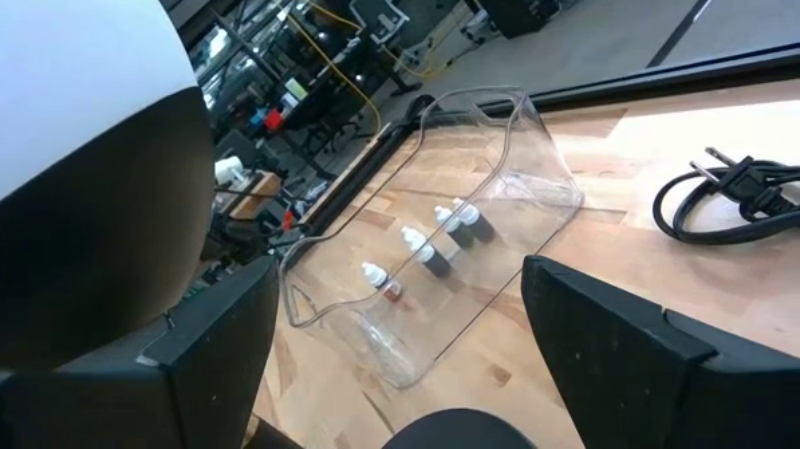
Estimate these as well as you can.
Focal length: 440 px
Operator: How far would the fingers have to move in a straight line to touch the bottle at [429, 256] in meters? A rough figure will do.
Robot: 0.32 m
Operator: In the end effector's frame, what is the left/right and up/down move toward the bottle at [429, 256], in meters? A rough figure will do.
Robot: right by 0.05 m; down by 0.14 m
